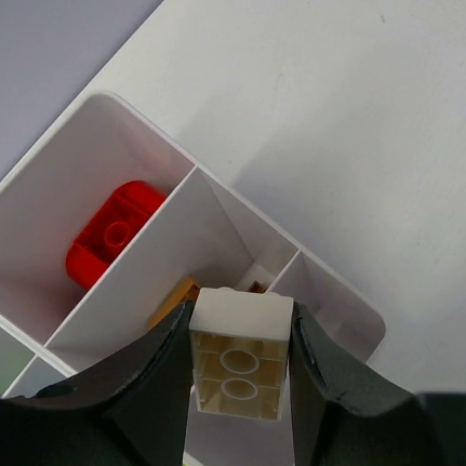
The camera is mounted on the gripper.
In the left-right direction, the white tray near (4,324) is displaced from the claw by 9.1 centimeters to the left.
